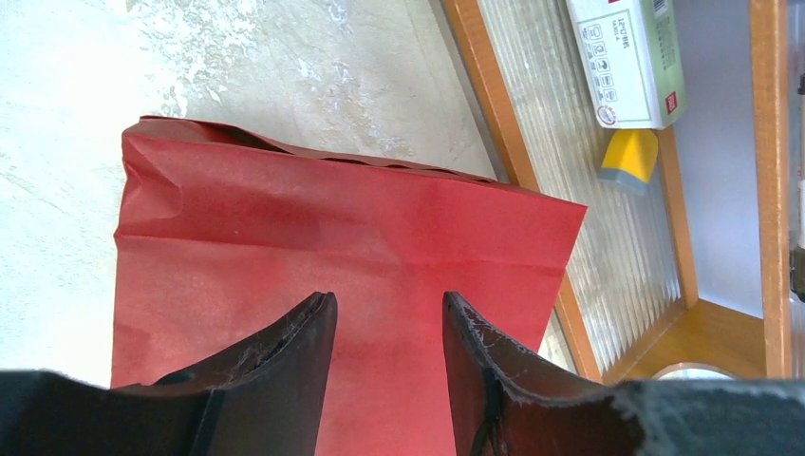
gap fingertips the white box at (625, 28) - 24.4 cm
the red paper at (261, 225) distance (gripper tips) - 6.7 cm
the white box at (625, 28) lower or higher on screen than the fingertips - higher
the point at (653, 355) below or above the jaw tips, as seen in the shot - below
